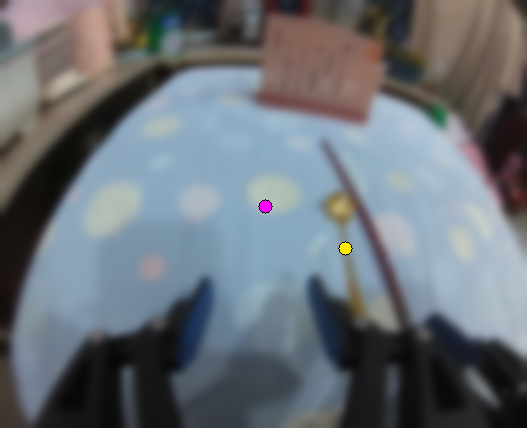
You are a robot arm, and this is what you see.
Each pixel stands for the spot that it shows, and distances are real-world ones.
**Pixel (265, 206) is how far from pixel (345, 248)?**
Looks like 7.1 cm.

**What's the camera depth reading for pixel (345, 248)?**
The depth is 16.1 cm.

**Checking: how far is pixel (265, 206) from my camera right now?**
The camera is 17.9 cm from pixel (265, 206).

